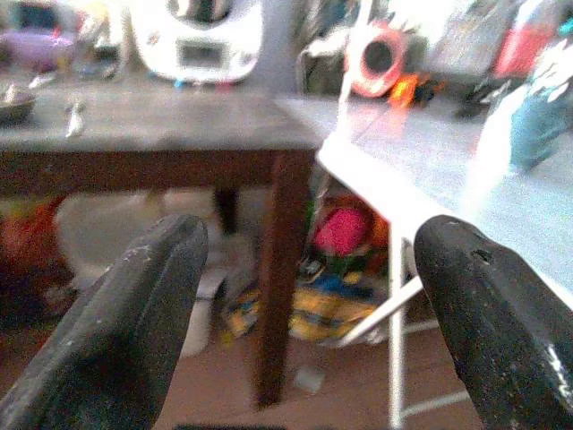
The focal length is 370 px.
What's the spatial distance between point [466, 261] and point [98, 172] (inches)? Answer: 20 in
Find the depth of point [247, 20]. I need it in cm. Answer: 87 cm
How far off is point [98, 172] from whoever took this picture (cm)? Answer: 49 cm
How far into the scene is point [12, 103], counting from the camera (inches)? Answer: 18 in
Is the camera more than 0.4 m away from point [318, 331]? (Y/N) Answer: Y
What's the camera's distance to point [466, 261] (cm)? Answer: 7 cm
